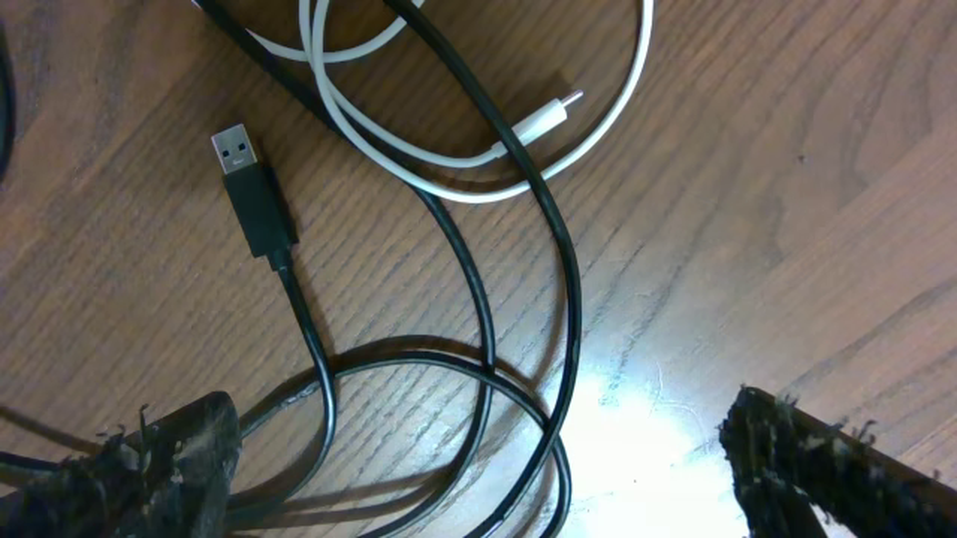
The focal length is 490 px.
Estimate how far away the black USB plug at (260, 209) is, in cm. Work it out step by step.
Actual size ≈ 4.5 cm
Edge pixels: (227, 129), (284, 267)
Apparent size = sqrt((284 - 227)^2 + (267 - 129)^2) = 149 px
Depth = focal length * actual size / apparent size = 490 * 4.5 / 149 = 14.8 cm
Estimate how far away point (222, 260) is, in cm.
15.8
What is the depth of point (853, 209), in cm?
16.4
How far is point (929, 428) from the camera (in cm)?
18.4
